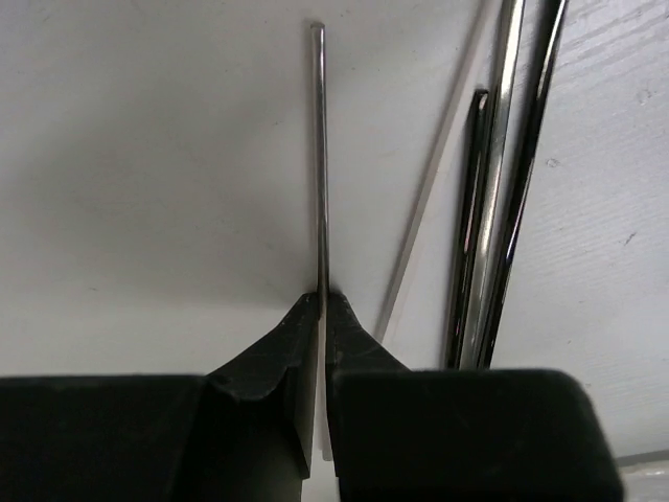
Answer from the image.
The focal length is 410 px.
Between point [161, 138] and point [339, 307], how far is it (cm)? The direct distance between point [339, 307] and point [161, 138] works out to 6.8 cm.
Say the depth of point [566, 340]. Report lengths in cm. The range from the camera to point [566, 340] is 17.0 cm.
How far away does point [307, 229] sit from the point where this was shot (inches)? The depth of point [307, 229] is 4.9 in.
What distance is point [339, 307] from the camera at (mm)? In camera coordinates, point [339, 307] has a depth of 124 mm.
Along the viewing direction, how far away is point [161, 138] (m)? Point [161, 138] lies at roughly 0.104 m from the camera.
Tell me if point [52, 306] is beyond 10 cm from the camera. yep
